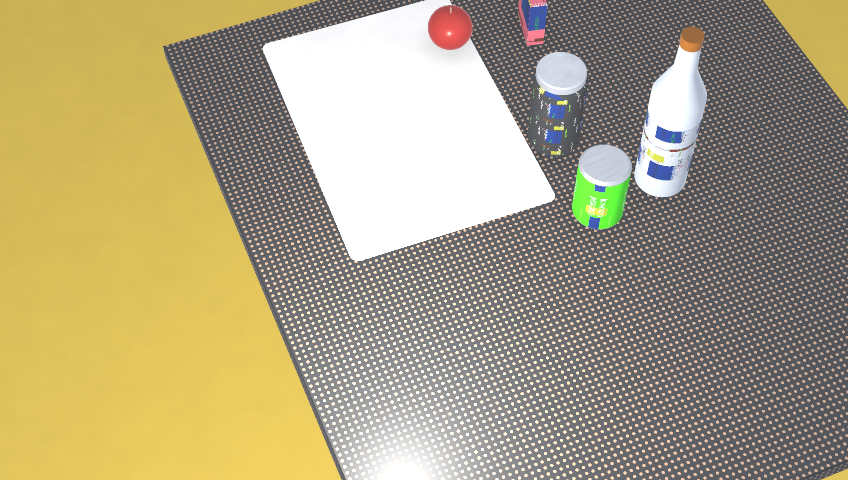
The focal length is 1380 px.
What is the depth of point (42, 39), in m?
3.061
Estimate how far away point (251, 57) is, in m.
2.176
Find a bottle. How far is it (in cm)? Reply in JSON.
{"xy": [673, 121], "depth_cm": 188.1}
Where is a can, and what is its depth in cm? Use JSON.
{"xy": [601, 186], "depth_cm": 189.9}
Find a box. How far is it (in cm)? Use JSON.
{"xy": [533, 20], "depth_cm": 214.6}
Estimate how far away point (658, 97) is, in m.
1.874
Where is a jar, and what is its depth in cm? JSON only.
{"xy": [557, 103], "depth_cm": 195.8}
